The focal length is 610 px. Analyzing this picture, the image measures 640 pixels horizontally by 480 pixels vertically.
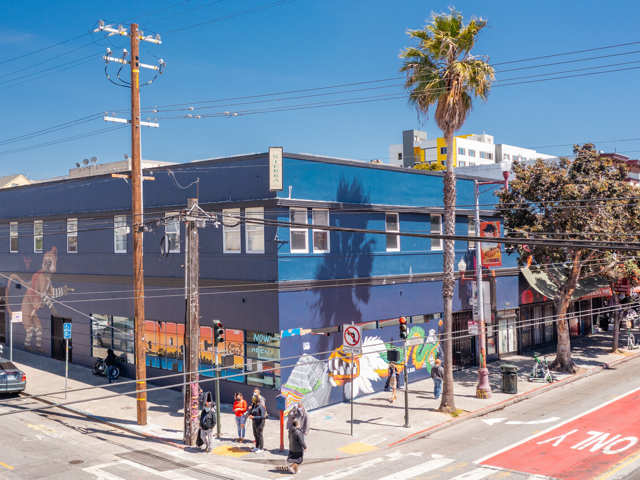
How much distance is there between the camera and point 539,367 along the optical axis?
28616 mm

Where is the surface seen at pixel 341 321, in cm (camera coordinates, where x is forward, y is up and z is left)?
(2285, -305, -77)

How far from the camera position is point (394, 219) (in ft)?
85.1

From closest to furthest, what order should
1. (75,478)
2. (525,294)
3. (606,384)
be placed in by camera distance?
(75,478)
(606,384)
(525,294)

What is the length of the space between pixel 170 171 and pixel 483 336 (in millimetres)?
14247

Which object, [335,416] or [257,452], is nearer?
[257,452]

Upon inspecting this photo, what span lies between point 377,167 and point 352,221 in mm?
2512

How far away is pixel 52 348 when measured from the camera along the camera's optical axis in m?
30.1

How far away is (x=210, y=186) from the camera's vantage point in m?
22.9

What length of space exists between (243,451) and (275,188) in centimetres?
846

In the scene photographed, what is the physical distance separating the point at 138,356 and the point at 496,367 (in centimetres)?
1792

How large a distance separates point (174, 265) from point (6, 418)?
8290 millimetres

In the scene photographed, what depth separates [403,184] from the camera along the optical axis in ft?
86.0

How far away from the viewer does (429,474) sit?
15.5 metres

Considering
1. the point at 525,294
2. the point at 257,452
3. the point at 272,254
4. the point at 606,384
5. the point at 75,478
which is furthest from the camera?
the point at 525,294

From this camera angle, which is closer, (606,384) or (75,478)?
(75,478)

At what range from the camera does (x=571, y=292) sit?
1159 inches

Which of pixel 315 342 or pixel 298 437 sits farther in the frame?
pixel 315 342

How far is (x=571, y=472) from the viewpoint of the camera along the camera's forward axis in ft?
51.7

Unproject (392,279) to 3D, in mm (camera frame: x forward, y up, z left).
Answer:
(25291, -1618, -2962)

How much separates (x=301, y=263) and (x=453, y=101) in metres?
7.87

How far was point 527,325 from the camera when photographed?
33.3 m

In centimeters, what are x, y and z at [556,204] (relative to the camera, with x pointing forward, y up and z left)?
(2726, 153, -1016)
